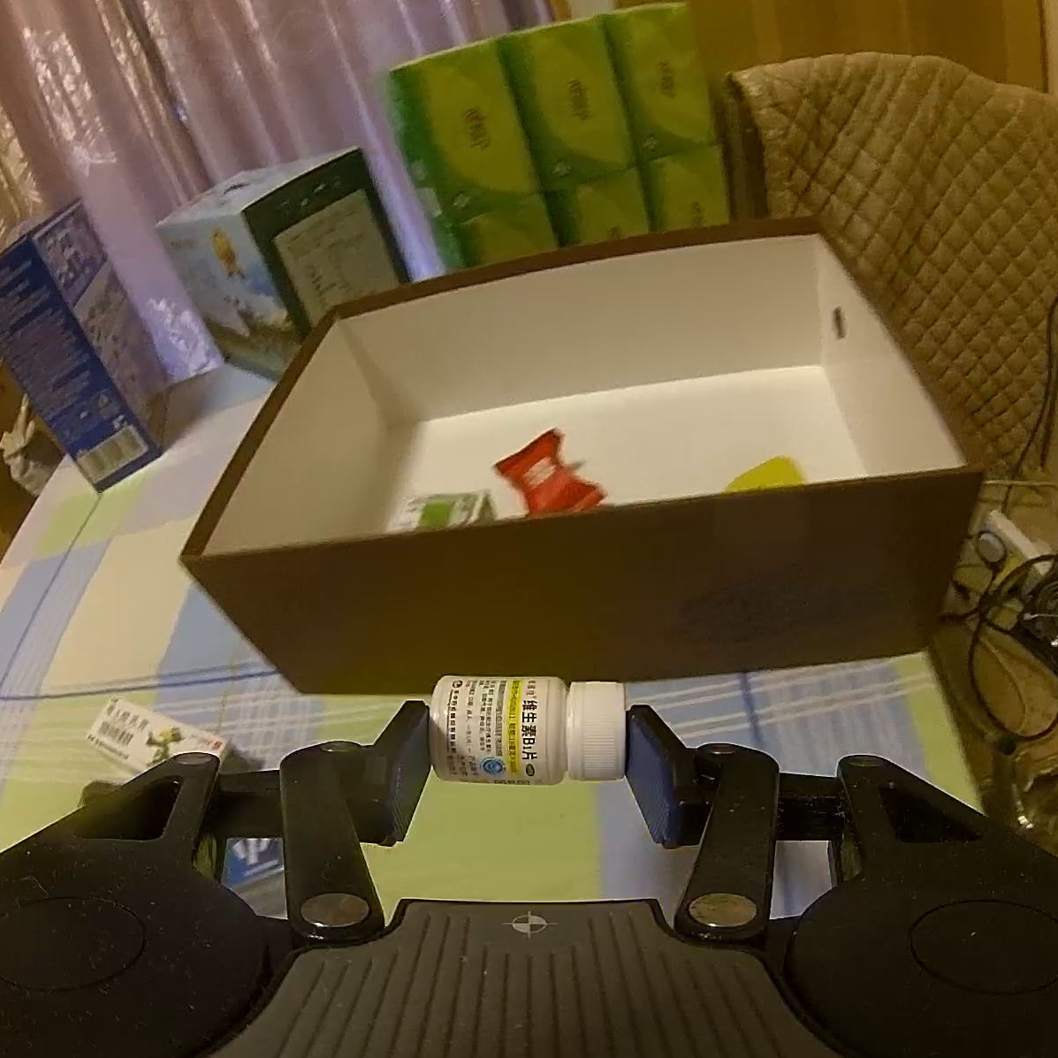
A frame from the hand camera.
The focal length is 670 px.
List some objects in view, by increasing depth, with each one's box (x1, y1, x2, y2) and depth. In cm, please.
1. yellow object: [725, 456, 806, 492]; 33.1 cm
2. brown cardboard box: [183, 222, 982, 693]; 37.5 cm
3. small green white box: [389, 490, 495, 532]; 38.4 cm
4. red candy wrapper: [495, 430, 605, 515]; 38.9 cm
5. green white carton: [387, 41, 539, 221]; 39.4 cm
6. green white carton: [499, 18, 634, 191]; 39.7 cm
7. green white carton: [600, 4, 717, 163]; 41.4 cm
8. green white carton: [157, 148, 407, 377]; 45.7 cm
9. green white carton: [432, 194, 558, 269]; 46.6 cm
10. green white carton: [546, 167, 650, 246]; 47.5 cm
11. green white carton: [643, 146, 730, 232]; 48.2 cm
12. white power strip: [985, 509, 1052, 585]; 58.4 cm

